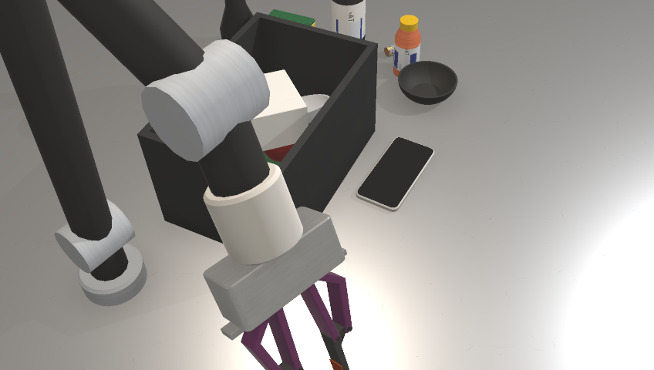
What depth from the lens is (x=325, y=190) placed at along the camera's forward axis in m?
0.956

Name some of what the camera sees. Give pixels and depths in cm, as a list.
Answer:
- bowl [427, 82]: 116.2 cm

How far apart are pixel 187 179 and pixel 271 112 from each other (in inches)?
5.48

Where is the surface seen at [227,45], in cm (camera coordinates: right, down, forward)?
(-7.3, -10.2, 49.4)

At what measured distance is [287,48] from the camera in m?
1.039

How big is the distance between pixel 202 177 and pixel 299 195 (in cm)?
12.5

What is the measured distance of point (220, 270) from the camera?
543 mm

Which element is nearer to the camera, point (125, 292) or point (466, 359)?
point (466, 359)

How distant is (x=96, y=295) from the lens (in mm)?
857

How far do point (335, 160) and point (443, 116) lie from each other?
0.809 feet

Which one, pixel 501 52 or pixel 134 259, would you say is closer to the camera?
pixel 134 259

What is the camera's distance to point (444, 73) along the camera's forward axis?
3.773 feet

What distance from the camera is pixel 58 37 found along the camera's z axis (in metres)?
1.296

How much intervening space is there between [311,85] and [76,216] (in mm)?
447

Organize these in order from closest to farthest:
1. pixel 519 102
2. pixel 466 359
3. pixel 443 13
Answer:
pixel 466 359
pixel 519 102
pixel 443 13

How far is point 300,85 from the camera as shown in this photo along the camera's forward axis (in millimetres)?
1080

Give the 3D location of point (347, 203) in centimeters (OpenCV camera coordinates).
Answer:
(3.0, 2.6, 98.7)

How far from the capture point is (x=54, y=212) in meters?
0.991
